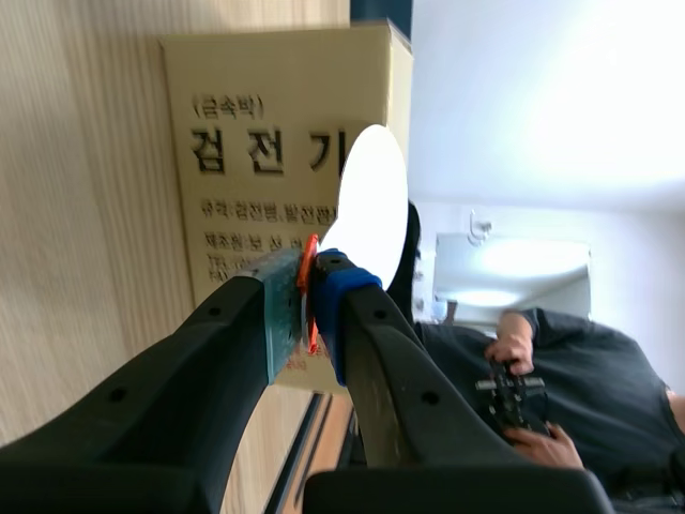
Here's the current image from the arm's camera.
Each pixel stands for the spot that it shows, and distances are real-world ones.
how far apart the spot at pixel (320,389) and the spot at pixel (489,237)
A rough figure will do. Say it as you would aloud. two thousand eight hundred twenty-five millimetres
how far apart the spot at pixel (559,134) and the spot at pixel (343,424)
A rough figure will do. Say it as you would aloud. one thousand eight hundred fifty-four millimetres
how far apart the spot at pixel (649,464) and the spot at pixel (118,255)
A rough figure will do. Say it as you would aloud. one thousand one hundred nine millimetres
